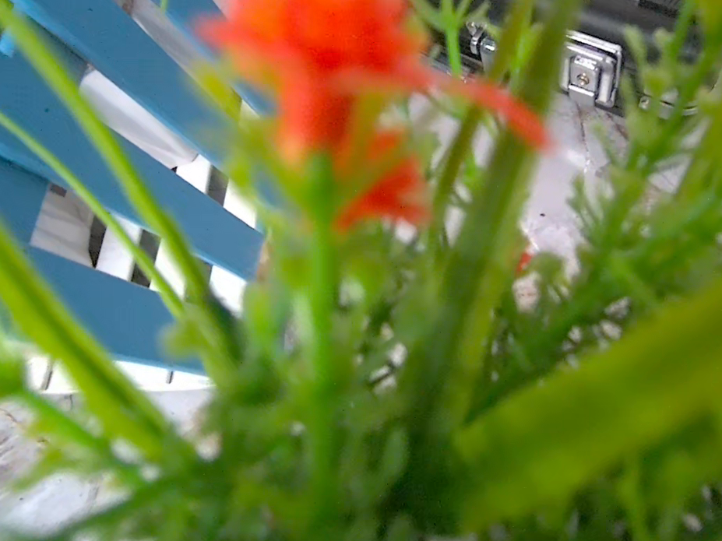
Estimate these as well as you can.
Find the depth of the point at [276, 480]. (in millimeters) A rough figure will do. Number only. 53
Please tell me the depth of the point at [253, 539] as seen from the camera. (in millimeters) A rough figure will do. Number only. 73
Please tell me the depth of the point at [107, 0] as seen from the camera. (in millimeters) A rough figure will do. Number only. 173
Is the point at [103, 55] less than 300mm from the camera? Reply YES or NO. YES
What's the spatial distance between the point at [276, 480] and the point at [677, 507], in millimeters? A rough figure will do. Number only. 47
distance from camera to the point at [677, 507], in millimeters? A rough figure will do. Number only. 60
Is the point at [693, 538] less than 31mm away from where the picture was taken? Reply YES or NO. NO
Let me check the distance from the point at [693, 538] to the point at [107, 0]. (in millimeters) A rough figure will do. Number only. 195
